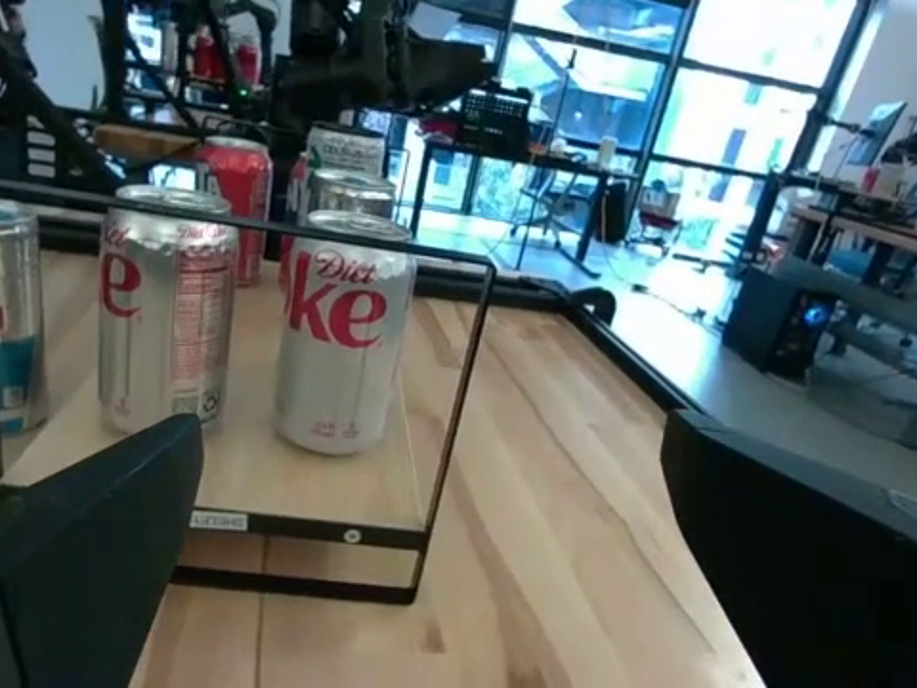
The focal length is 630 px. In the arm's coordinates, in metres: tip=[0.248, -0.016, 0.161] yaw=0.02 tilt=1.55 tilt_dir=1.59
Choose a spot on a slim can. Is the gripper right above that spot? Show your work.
Slim can: pixel (165, 255)
Where the gripper would land: below the picture
Offset right in the picture ≈ -0.107 m
Offset up in the picture ≈ 0.181 m
Picture right, in the arm's axes = (cos(yaw), sin(yaw)) = (cos(0.02), sin(0.02)) = (1.000, 0.020)
Picture up, in the arm's axes = (-sin(yaw), cos(yaw)) = (-0.020, 1.000)
Move = offset right · picture right + offset up · picture up = -0.107 · (1.000, 0.020) + 0.181 · (-0.020, 1.000) = (-0.111, 0.179) m
Target = tip + move = (0.248, -0.016) + (-0.111, 0.179) = (0.137, 0.163) m
Distance to move = √((-0.111)² + 0.179²) = 0.211 m
Lined up (within 0.02 m)? 0.211 ≥ 0.02, so no
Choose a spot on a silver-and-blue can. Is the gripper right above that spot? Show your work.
Silver-and-blue can: pixel (12, 228)
Where the gripper would land: below the picture
Offset right in the picture ≈ -0.211 m
Offset up in the picture ≈ 0.245 m
Picture right, in the arm's axes = (cos(yaw), sin(yaw)) = (cos(0.02), sin(0.02)) = (1.000, 0.020)
Picture up, in the arm's axes = (-sin(yaw), cos(yaw)) = (-0.020, 1.000)
Move = offset right · picture right + offset up · picture up = -0.211 · (1.000, 0.020) + 0.245 · (-0.020, 1.000) = (-0.216, 0.241) m
Target = tip + move = (0.248, -0.016) + (-0.216, 0.241) = (0.032, 0.225) m
Distance to move = √((-0.216)² + 0.241²) = 0.324 m
Lined up (within 0.02 m)? 0.324 ≥ 0.02, so no
